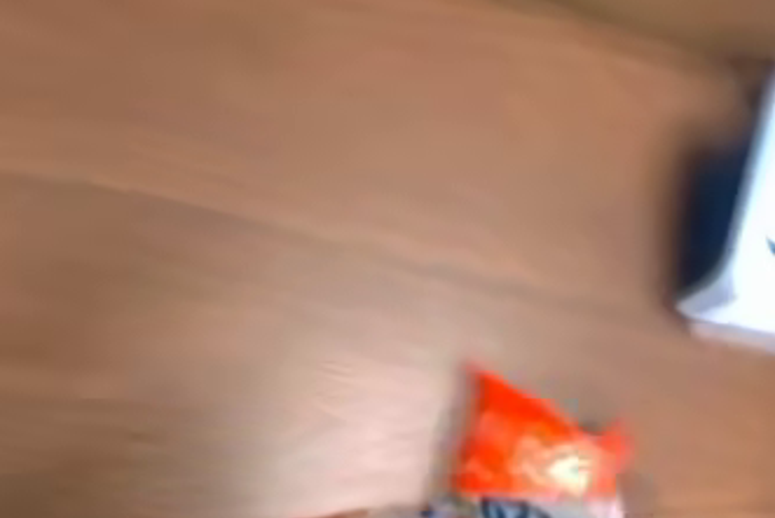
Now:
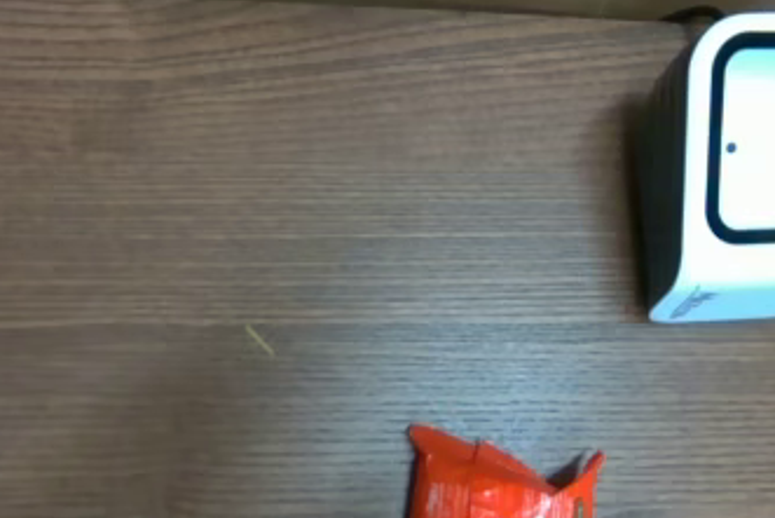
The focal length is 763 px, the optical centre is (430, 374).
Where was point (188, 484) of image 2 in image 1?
[263, 373]
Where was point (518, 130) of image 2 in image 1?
[597, 125]
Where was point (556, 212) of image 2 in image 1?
[617, 203]
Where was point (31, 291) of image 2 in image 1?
[143, 163]
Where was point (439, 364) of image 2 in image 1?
[501, 312]
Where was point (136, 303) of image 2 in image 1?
[241, 197]
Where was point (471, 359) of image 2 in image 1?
[528, 314]
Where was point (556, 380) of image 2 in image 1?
[595, 347]
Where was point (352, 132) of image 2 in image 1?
[458, 90]
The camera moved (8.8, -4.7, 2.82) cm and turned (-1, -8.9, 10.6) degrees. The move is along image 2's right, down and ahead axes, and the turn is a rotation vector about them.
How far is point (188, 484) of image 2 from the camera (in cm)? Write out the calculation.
Match in image 1: (263, 373)
Lens distortion: small
Without the rotation = (263, 373) rotated by (1, 8.9, -10.6) degrees = (385, 379)
Disparity in x = 385 − 188 = 197 px
Pixels from centre = 385 − 430 = -45 px
Depth = (focal length × move right − pixels from centre × move ahead) / disparity = (763 × 8.8 − (-45) × 2.82) / 197 = (6714.4 − (-126.9)) / 197 = 6841.3 / 197 = 34.7 cm
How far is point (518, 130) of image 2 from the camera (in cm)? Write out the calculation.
Match in image 1: (597, 125)
Lens distortion: small
Without the rotation = (597, 125) rotated by (1, 8.9, -10.6) degrees = (674, 60)
Disparity in x = 674 − 518 = 156 px
Pixels from centre = 674 − 430 = 244 px
Depth = (focal length × move right − pixels from centre × move ahead) / disparity = (763 × 8.8 − 244 × 2.82) / 156 = (6714.4 − 688.08) / 156 = 6026.32 / 156 = 38.6 cm
